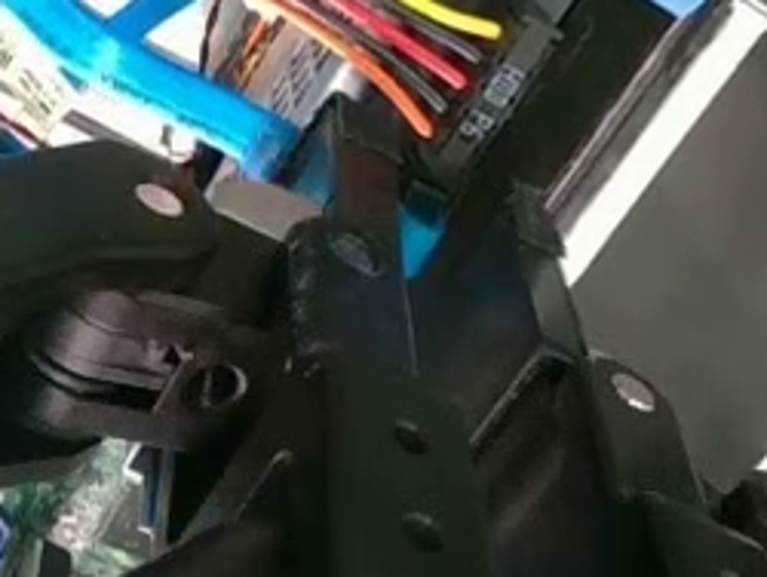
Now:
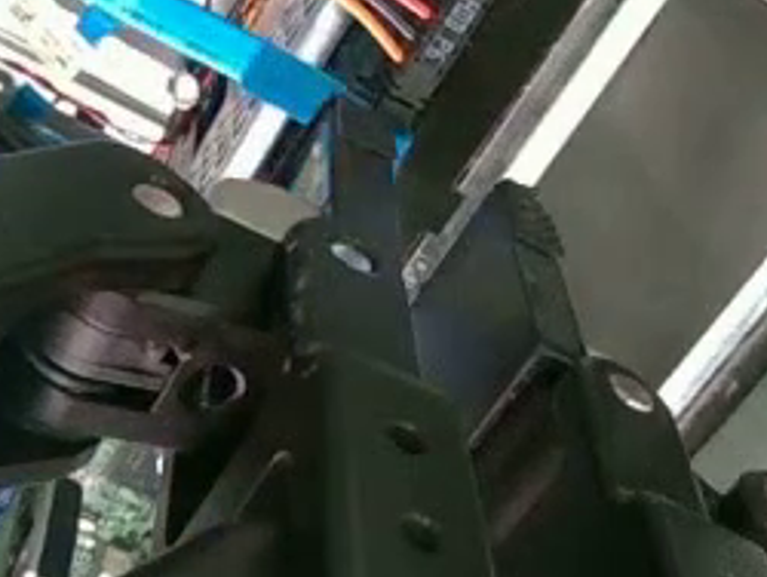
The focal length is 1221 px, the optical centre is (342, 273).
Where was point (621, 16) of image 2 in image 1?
[685, 84]
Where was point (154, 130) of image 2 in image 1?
hidden
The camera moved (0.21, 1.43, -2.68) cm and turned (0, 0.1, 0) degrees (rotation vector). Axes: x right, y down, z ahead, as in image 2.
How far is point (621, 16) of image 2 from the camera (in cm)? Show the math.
Same point in image 1: (685, 84)
Lens distortion: small
Without the rotation = (685, 84) rotated by (0, -0.1, 0) degrees = (683, 84)
Shift in y = 84 - 16 = 68 px
Pixels from centre = 84 - 273 = -189 px
Depth = (focal length * move down - pixels from centre * move ahead) / shift = (1221 * 1.43 - (-189) * (-2.68)) / 68 = (1746.03 - 506.52) / 68 = 1239.51 / 68 = 18.2 cm
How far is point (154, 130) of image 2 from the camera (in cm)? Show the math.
Same point in image 1: hidden, so can't triangulate
Depth by eye ~ 29.0 cm
